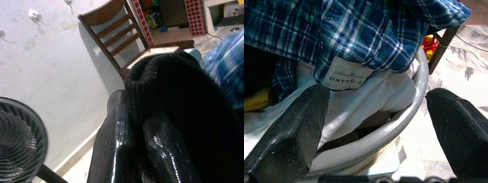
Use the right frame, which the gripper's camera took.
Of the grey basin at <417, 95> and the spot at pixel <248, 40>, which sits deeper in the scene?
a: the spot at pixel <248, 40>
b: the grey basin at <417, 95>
b
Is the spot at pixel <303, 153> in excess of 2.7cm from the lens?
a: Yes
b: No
a
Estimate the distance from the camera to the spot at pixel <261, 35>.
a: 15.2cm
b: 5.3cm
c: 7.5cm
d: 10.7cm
d
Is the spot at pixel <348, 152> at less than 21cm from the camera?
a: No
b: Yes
b
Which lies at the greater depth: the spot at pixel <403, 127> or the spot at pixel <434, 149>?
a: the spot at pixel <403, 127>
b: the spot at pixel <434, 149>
b
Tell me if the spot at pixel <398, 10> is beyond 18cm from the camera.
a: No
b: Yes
a
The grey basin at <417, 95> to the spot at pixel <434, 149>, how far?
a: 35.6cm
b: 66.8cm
b
